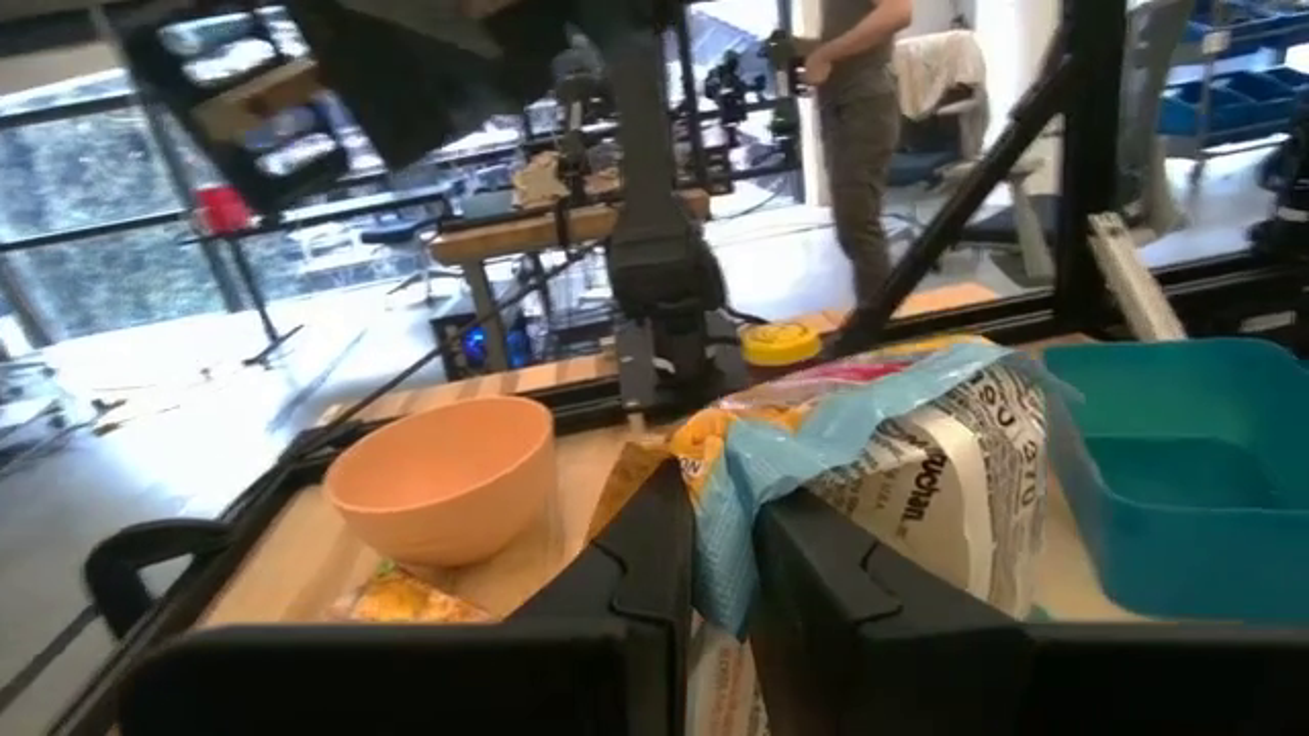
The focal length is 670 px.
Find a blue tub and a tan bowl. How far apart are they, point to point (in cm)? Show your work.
Blue tub: pixel (1193, 416), depth ~ 41.8 cm
Tan bowl: pixel (397, 487), depth ~ 48.0 cm
Offset across the image ~ 53.3 cm
Depth offset = 48.0 - 41.8 = 6.2 cm
Distance = sqrt(offset across the image**2 + depth offset**2) = sqrt(53.3**2 + 6.2**2) = 53.7 cm
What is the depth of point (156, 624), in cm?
42.4
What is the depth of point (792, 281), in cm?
361.6
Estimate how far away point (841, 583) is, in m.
0.065
